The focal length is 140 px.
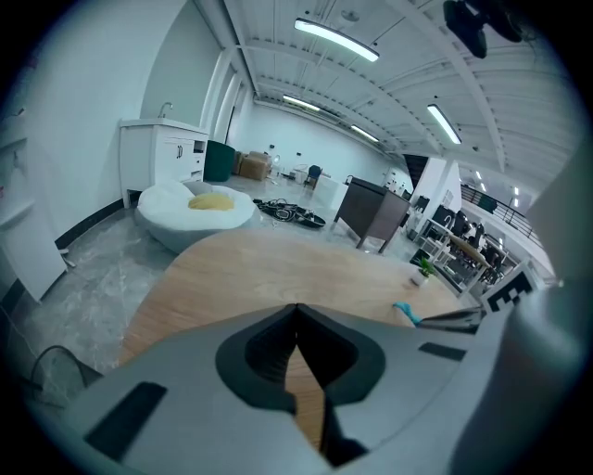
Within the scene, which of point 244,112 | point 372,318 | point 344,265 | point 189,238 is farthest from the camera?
point 244,112

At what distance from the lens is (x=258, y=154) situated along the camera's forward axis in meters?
3.26

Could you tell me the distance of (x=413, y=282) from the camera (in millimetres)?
382

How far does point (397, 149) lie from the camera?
3.95m

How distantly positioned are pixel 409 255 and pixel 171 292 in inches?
117.58

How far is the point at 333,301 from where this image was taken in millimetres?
233

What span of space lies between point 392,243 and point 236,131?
5018 millimetres

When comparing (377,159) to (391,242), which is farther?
(377,159)

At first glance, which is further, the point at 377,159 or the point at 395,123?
the point at 377,159

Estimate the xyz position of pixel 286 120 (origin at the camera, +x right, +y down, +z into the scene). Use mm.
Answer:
(-260, -3872, 3830)

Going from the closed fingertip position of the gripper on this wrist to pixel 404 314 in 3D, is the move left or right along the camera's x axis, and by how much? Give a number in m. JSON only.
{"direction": "right", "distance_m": 0.244}

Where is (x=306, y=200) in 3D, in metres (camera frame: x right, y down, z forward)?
(0.243, -0.752, 2.865)

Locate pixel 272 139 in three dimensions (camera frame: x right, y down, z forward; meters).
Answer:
(-0.738, -3.298, 4.147)

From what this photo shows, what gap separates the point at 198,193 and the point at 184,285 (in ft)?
3.92

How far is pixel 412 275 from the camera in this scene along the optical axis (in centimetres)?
42.7

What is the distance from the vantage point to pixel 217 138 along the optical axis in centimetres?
276.8

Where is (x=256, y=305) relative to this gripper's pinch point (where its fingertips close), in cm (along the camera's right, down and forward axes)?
(-6.4, 4.7, 7.6)

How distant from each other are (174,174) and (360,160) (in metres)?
5.48

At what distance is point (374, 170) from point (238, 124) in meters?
5.01

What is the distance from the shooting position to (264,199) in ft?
6.85

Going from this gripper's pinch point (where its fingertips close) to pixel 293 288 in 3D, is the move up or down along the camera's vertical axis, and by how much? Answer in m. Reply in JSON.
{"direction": "down", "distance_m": 0.037}

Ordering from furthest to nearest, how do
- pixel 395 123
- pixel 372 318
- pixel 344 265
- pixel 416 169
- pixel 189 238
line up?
pixel 416 169 > pixel 395 123 > pixel 189 238 > pixel 344 265 > pixel 372 318

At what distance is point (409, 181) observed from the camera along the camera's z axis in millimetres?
4496

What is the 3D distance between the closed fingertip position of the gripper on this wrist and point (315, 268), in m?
0.20

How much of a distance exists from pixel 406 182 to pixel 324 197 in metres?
4.17

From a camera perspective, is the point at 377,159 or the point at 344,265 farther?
the point at 377,159

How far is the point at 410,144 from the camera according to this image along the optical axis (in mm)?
3349
